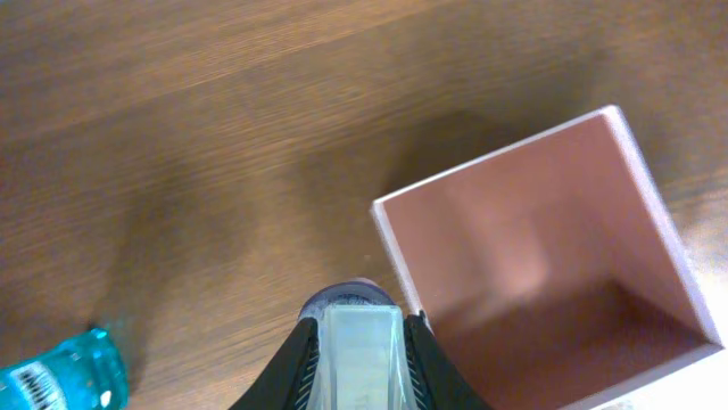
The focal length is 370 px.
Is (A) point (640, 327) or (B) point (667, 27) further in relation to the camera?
(B) point (667, 27)

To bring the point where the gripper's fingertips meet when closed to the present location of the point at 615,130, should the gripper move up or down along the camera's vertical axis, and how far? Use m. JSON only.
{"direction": "up", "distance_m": 0.090}

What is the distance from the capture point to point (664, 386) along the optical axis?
1.124 ft

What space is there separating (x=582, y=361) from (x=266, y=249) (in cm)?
29.5

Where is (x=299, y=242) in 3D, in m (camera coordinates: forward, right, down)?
(0.350, -0.062, 0.034)

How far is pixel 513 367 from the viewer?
0.341 meters

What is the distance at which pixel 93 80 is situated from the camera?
14.27 inches

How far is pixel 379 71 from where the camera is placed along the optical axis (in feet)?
1.195

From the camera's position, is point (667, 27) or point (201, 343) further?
point (667, 27)

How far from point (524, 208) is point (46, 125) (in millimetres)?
473

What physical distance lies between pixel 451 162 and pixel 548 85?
125mm

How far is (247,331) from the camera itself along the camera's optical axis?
34.4cm

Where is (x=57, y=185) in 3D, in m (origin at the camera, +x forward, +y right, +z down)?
(0.354, -0.298, -0.020)

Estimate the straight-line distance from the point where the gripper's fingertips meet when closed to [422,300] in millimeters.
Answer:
263

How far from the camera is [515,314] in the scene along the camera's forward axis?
345mm

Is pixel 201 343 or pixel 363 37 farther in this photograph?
pixel 363 37

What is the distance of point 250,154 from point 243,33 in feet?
0.403

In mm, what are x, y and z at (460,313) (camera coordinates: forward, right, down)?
(346, 89, 101)

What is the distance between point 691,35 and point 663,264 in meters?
0.254

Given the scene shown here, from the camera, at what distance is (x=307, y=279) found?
34.8cm

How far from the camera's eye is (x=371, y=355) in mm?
87

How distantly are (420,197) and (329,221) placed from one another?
0.294ft

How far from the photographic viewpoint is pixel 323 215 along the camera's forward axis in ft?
1.156

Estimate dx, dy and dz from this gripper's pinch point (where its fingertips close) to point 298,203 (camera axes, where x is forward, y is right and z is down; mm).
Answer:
(258, -63, -36)

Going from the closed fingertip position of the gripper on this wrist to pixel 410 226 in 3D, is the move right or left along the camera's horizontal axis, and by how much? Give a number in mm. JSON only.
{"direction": "right", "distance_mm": 43}
